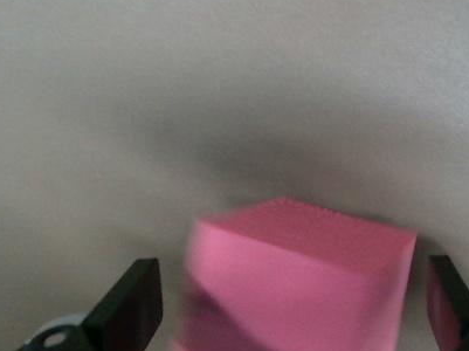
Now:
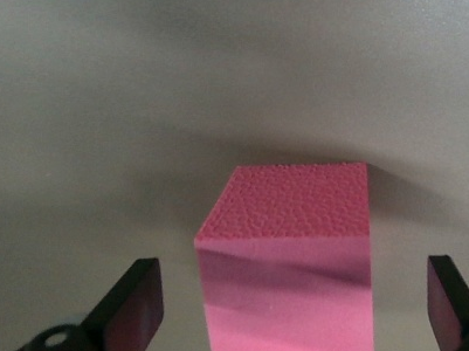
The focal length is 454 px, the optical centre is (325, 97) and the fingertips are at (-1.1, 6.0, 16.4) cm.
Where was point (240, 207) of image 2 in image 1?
[262, 220]
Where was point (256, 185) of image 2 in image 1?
[291, 212]
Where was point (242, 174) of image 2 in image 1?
[283, 202]
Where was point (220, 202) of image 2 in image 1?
[247, 211]
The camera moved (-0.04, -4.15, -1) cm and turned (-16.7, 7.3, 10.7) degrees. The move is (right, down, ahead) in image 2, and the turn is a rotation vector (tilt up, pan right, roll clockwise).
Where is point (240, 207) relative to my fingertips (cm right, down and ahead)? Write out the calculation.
In image 1: (262, 220)
Lens distortion: small
Corrected for the turn = (262, 220) rotated by (16.7, -7.3, -10.7) degrees = (217, 101)
Parallax in y = 101 - 207 = -106 px
Pixels from centre = 101 - 97 = 4 px
Depth = (focal length × move down - pixels from centre × move ahead) / parallax = (454 × (-4.15) - 4 × (-1)) / (-106) = (-1884.1 - (-4)) / (-106) = -1880.1 / (-106) = 17.7 cm
Right of the camera = (x - centre x) × depth / focal length = (240 - 325) × 17.7 / 454 = -3.3 cm
Down from the camera = (y - centre y) × depth / focal length = (207 - 97) × 17.7 / 454 = 4.3 cm
From the fingertips = (right, down, depth) - fingertips = (-3.3, 4.3, 17.7) - (-1.1, 6.0, 16.4) = (-2.2, -1.7, 1.3) cm
Between the fingers? no
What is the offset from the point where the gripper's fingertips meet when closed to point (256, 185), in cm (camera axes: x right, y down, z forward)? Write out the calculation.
In image 1: (291, 212)
Lens distortion: small
Corrected for the turn = (291, 212) rotated by (16.7, -7.3, -10.7) degrees = (243, 88)
Parallax in y = 88 - 185 = -97 px
Pixels from centre = 88 - 97 = -9 px
Depth = (focal length × move down - pixels from centre × move ahead) / parallax = (454 × (-4.15) - (-9) × (-1)) / (-97) = (-1884.1 - 9) / (-97) = -1893.1 / (-97) = 19.5 cm
Right of the camera = (x - centre x) × depth / focal length = (256 - 325) × 19.5 / 454 = -3.0 cm
Down from the camera = (y - centre y) × depth / focal length = (185 - 97) × 19.5 / 454 = 3.8 cm
From the fingertips = (right, down, depth) - fingertips = (-3.0, 3.8, 19.5) - (-1.1, 6.0, 16.4) = (-1.9, -2.2, 3.1) cm
Between the fingers? no
